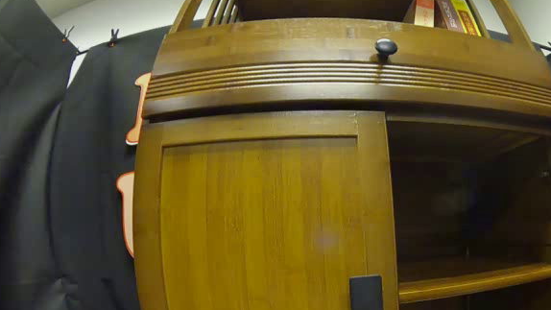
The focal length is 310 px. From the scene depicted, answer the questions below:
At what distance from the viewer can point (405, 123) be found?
0.349m

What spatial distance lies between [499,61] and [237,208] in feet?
1.386

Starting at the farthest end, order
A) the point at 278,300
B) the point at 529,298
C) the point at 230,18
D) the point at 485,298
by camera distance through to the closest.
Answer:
the point at 230,18 → the point at 485,298 → the point at 529,298 → the point at 278,300

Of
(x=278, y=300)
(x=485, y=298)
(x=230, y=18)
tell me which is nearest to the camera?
(x=278, y=300)

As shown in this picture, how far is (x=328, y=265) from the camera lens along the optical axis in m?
0.289

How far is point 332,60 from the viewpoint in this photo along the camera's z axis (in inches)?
14.03

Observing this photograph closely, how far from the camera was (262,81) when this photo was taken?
354 mm

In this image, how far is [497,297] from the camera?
1.368 ft

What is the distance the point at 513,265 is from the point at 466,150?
0.258 metres

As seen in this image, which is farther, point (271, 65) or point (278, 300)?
point (271, 65)

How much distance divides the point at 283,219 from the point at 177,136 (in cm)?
16.3

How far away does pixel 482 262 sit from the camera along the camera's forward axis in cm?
42.7

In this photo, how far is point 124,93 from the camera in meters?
1.040

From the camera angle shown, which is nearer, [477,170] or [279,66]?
[279,66]

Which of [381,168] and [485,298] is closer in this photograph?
[381,168]

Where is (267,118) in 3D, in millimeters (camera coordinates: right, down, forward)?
(-10, -46, 343)

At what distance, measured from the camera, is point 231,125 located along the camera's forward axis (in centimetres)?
34.4

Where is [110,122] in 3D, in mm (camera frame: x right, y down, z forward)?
(-598, -163, 997)

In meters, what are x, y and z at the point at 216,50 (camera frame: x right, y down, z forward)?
(-0.083, -0.156, 0.379)

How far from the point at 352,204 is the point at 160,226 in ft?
0.692

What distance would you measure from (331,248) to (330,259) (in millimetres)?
14

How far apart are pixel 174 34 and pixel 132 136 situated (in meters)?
0.647

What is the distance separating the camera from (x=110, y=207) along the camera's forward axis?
886mm
